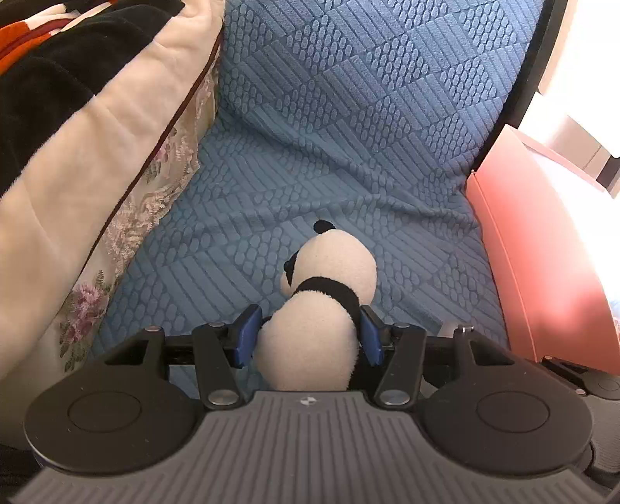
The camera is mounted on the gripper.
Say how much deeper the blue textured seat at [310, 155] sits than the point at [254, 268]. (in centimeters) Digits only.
9.9

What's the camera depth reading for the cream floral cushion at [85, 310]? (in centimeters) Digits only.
15.3

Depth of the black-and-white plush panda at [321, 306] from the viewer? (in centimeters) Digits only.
12.8

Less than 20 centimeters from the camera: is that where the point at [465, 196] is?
nope

